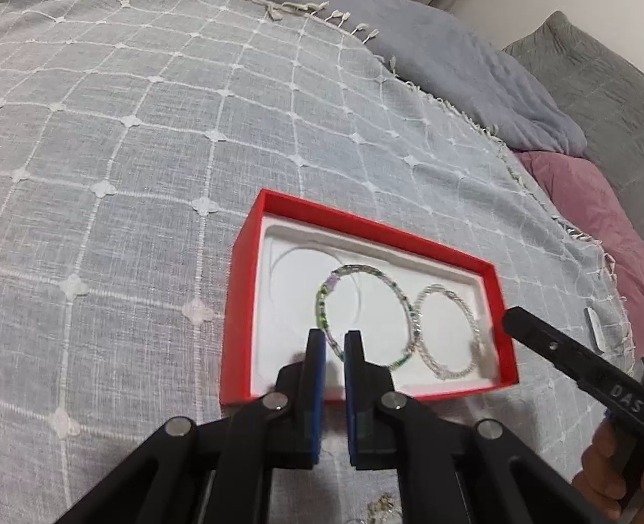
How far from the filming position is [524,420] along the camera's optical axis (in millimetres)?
227

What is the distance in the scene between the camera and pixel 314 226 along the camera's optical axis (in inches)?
6.42

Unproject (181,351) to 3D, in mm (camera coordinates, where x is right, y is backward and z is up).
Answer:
(-71, -142, -45)

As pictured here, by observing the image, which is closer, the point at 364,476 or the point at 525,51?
the point at 364,476

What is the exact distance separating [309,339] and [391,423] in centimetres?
5.0

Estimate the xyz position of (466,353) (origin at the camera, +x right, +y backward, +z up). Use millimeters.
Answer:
(94, -183, -60)

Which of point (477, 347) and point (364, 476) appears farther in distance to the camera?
point (477, 347)

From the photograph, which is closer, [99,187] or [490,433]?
[490,433]

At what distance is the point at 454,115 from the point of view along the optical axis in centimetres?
56.5

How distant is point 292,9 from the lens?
40.2 cm

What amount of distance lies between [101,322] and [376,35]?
1.984 ft

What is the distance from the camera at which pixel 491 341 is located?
0.196 metres

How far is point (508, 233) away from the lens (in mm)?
390

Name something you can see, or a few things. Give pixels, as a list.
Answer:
- clear bracelet (470, 318)

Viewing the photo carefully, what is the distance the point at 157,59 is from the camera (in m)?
0.242

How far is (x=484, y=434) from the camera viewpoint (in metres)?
0.059

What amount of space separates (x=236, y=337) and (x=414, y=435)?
0.284 feet

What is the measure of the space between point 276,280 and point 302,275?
1.4 cm
